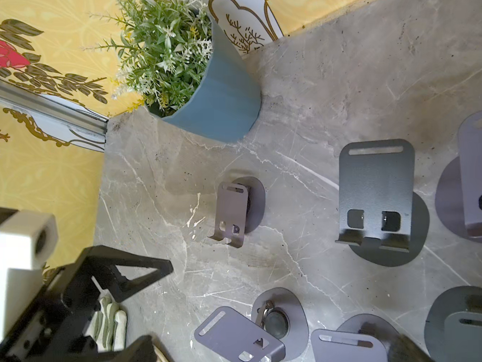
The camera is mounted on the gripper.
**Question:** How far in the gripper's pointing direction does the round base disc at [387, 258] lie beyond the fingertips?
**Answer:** About 6.0 inches.

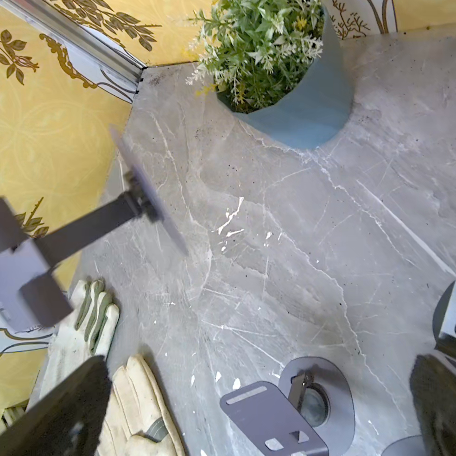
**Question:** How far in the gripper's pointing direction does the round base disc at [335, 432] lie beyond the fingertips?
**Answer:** About 4.5 inches.

